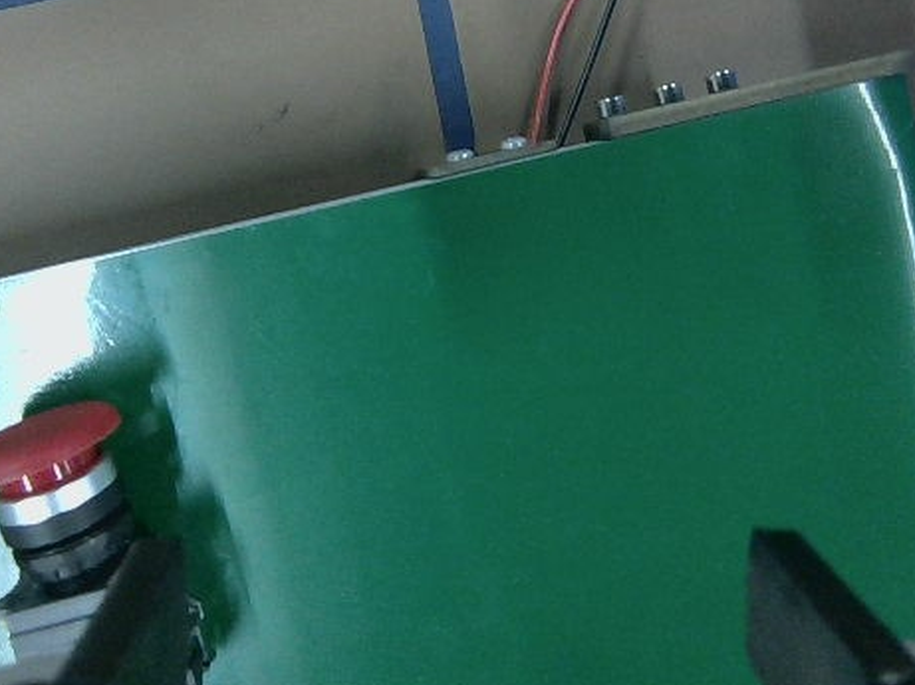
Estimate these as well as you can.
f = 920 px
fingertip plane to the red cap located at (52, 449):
6.8cm
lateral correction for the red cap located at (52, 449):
Left
